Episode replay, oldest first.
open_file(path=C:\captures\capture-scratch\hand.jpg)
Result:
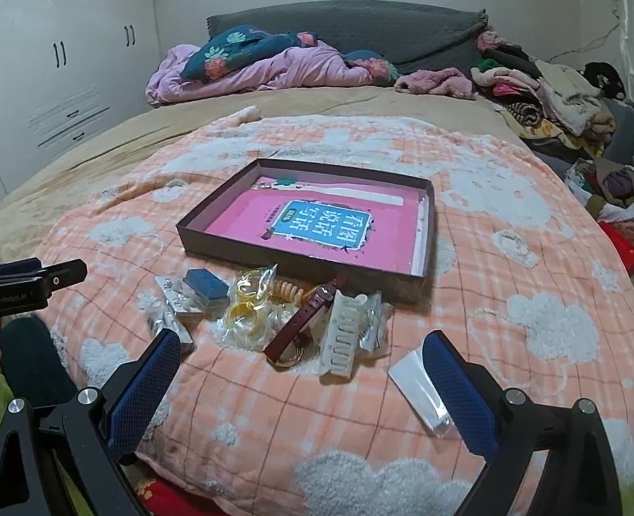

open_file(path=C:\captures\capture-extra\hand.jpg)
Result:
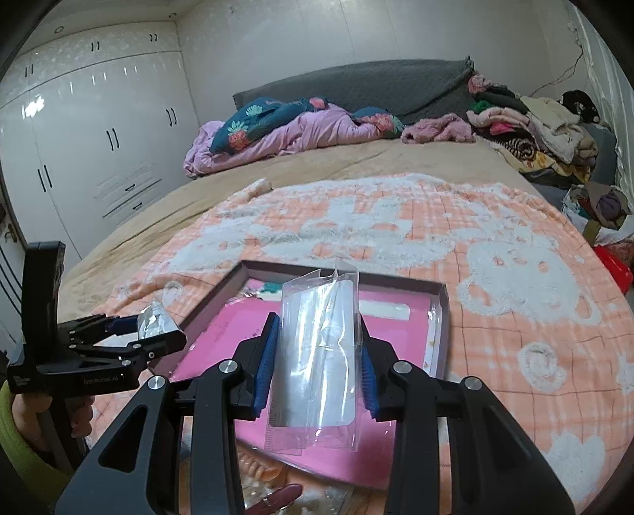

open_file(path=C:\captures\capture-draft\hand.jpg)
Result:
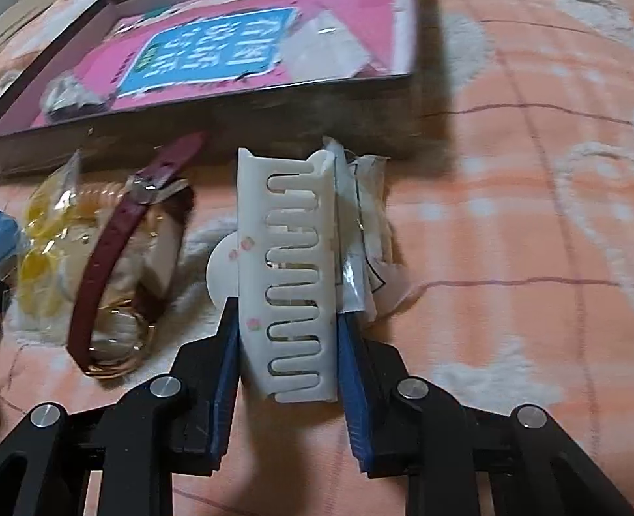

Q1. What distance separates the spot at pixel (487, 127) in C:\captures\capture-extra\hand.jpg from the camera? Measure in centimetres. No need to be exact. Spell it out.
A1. one hundred seven centimetres

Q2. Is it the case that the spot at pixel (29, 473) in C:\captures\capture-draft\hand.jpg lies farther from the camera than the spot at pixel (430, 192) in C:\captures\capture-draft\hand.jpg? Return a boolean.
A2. false

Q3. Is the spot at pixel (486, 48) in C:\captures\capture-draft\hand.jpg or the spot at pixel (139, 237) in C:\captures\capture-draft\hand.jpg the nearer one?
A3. the spot at pixel (139, 237) in C:\captures\capture-draft\hand.jpg

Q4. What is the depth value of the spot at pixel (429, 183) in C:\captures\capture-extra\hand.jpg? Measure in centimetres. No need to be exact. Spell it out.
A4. sixty centimetres

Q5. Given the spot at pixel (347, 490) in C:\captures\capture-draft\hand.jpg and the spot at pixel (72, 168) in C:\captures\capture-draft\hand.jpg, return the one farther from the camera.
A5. the spot at pixel (72, 168) in C:\captures\capture-draft\hand.jpg

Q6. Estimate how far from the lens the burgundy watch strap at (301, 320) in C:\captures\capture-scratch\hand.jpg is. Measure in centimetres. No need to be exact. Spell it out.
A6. twenty-six centimetres

